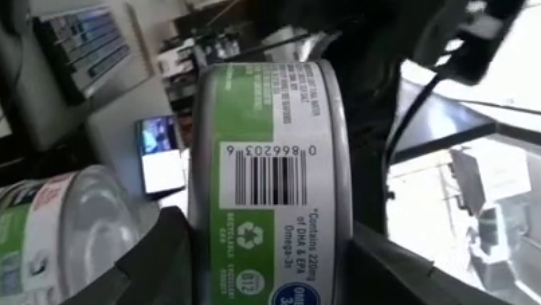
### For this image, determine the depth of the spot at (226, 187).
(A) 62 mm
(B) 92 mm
(B) 92 mm

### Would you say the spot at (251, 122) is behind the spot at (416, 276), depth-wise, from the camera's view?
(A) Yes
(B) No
(A) Yes

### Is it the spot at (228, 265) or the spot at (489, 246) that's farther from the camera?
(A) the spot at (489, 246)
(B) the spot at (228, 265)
(A) the spot at (489, 246)

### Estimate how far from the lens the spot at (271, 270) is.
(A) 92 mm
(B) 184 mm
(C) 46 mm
(A) 92 mm

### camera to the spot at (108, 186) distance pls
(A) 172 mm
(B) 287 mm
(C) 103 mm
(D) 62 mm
(A) 172 mm

